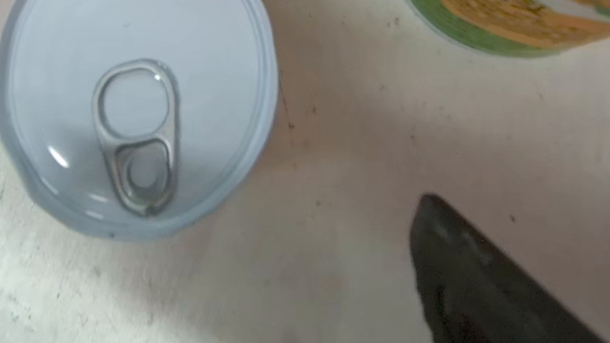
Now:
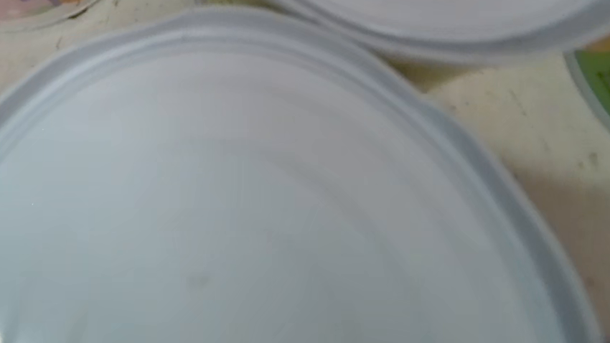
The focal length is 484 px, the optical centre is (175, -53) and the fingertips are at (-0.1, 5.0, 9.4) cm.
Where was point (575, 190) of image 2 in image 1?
[382, 37]
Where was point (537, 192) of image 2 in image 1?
[357, 39]
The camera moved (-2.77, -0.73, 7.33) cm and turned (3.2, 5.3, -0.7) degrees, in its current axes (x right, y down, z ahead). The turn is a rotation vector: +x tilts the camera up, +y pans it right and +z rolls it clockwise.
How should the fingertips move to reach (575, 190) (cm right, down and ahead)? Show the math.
Match in image 1: (382, 37)
Lens distortion: small
With the camera's turn undone = (382, 37) rotated by (-3.2, -5.3, 0.7) degrees = (332, 64)
Disparity in x = 332 - 575 = -243 px
Pixels from centre = 332 - 175 = 157 px
Depth = (focal length × move right - pixels from centre × move ahead) / disparity = (484 × (-2.77) - 157 × 7.33) / (-243) = (-1340.68 - 1150.81) / (-243) = -2491.49 / (-243) = 10.3 cm
Right of the camera ≈ 8.6 cm
Down from the camera ≈ 4.8 cm
From the fingertips = (right, down, depth) - fingertips = (8.6, 4.8, 10.3) - (-0.1, 5.0, 9.4) = (8.7, -0.2, 0.9) cm
If I closed now, would that point be between the fingertips? no
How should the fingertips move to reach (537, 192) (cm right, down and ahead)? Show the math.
Match in image 1: (357, 39)
Lens distortion: small
With the camera's turn undone = (357, 39) rotated by (-3.2, -5.3, 0.7) degrees = (308, 66)
Disparity in x = 308 - 537 = -229 px
Pixels from centre = 308 - 175 = 133 px
Depth = (focal length × move right - pixels from centre × move ahead) / disparity = (484 × (-2.77) - 133 × 7.33) / (-229) = (-1340.68 - 974.89) / (-229) = -2315.57 / (-229) = 10.1 cm
Right of the camera ≈ 7.6 cm
Down from the camera ≈ 4.8 cm
From the fingertips = (right, down, depth) - fingertips = (7.6, 4.8, 10.1) - (-0.1, 5.0, 9.4) = (7.7, -0.2, 0.7) cm
If I closed now, would that point be between the fingertips? no
